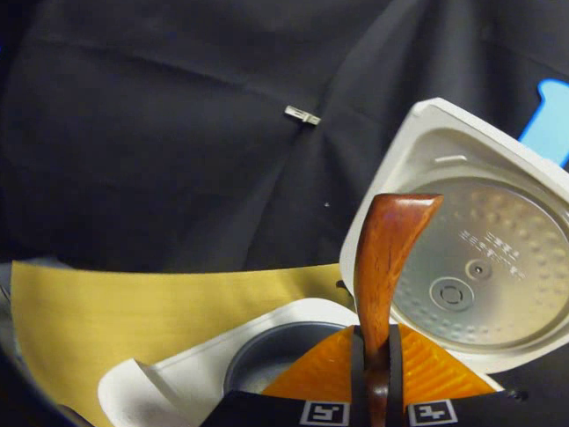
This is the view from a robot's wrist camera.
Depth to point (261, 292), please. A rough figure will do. around 0.52 meters
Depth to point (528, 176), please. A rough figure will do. around 0.11 meters
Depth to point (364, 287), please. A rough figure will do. around 0.11 meters
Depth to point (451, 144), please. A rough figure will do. around 0.15 meters
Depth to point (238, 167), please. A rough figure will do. around 0.95 meters
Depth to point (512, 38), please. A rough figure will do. around 0.35 meters
